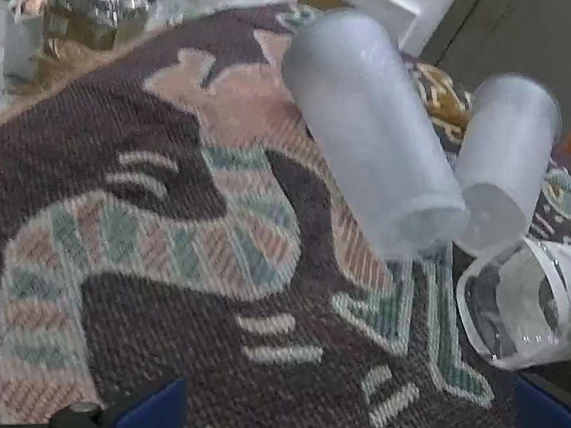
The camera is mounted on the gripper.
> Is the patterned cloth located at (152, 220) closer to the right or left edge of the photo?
left
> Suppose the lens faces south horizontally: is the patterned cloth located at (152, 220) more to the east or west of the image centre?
east
